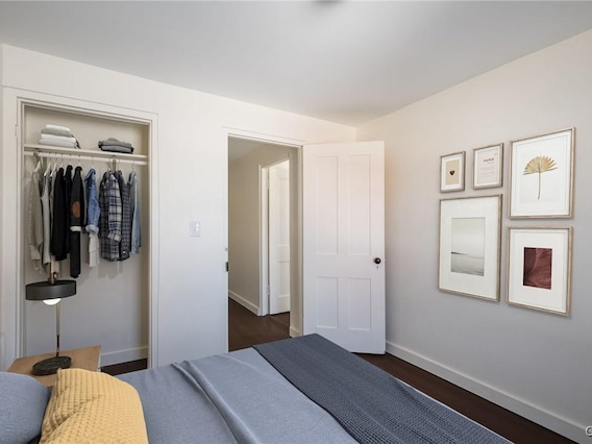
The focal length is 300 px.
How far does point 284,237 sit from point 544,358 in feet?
9.83

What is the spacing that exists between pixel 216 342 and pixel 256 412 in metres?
1.62

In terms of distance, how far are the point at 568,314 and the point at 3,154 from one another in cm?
362

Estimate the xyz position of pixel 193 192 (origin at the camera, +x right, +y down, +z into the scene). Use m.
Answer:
(-0.87, -0.25, 2.49)

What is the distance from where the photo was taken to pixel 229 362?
1.51m

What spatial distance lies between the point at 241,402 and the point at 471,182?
220cm

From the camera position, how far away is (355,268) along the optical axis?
116 inches

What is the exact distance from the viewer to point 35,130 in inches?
94.3

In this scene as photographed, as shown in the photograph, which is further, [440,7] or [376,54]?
[376,54]

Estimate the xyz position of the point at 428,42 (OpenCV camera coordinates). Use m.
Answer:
(0.82, -1.11, 1.84)

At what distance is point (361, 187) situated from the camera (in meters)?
2.95

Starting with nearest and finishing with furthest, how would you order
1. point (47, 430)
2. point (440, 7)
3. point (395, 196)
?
point (47, 430)
point (440, 7)
point (395, 196)

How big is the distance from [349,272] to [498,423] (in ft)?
4.98

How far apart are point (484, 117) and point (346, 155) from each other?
118cm

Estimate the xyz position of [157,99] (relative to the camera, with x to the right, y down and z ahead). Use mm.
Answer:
(-1109, -983, 2365)

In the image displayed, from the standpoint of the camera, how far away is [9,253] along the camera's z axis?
6.16ft

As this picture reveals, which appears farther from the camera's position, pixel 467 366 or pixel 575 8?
pixel 467 366

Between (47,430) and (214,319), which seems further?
(214,319)

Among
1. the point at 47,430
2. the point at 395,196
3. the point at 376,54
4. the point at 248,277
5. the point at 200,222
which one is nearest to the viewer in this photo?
the point at 47,430

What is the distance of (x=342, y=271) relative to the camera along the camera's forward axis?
117 inches

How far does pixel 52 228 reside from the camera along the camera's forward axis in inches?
86.7

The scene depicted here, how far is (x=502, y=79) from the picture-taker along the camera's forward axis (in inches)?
83.6

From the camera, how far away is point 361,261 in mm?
2927
